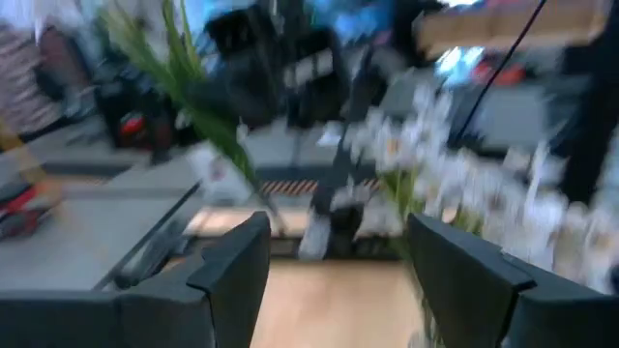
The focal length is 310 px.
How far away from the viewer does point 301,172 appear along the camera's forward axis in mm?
2841

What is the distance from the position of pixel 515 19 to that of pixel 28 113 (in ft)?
20.05

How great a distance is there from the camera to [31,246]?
2.29 metres

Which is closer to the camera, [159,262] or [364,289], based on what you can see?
[364,289]

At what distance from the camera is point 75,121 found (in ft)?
15.97

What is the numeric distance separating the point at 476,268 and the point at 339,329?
17.48 inches

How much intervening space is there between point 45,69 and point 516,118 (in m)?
5.91

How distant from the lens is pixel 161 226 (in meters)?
2.33

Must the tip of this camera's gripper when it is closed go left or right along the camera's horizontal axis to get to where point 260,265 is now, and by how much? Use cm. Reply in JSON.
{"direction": "left", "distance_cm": 2.5}

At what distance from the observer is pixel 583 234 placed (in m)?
0.45

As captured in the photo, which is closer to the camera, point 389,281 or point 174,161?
point 389,281

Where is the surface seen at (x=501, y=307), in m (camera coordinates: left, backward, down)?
(-0.038, -0.062, 0.026)

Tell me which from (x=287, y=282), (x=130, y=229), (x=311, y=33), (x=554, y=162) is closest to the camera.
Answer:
(x=311, y=33)

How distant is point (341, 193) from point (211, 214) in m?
0.40

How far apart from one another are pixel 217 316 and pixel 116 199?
128.85 inches

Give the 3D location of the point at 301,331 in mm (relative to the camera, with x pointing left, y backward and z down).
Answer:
(16, -467, 231)

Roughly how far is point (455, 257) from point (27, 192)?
3.31m

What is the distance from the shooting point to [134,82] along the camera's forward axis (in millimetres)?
3376

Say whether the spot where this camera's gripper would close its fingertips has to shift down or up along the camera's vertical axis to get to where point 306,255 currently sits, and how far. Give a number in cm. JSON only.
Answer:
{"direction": "down", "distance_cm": 12.9}

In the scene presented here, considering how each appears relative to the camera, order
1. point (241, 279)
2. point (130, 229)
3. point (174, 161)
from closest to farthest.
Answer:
point (241, 279) < point (130, 229) < point (174, 161)

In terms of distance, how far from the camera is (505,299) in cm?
6.1

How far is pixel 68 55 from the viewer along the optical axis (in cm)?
451.2

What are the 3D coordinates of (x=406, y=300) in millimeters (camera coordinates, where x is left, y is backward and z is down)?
(-150, -494, 195)

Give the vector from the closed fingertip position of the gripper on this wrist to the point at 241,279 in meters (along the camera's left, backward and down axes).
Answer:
(0.027, 0.036, 0.005)

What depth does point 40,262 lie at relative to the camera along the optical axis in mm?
2105

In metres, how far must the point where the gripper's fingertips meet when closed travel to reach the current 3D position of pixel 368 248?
0.50

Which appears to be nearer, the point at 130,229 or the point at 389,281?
the point at 389,281
